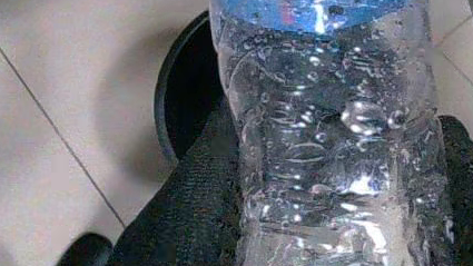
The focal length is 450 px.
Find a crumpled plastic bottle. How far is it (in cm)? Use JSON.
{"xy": [324, 102], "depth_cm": 7.7}
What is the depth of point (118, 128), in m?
0.634
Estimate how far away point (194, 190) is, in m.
0.069
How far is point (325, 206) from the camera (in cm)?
7.5
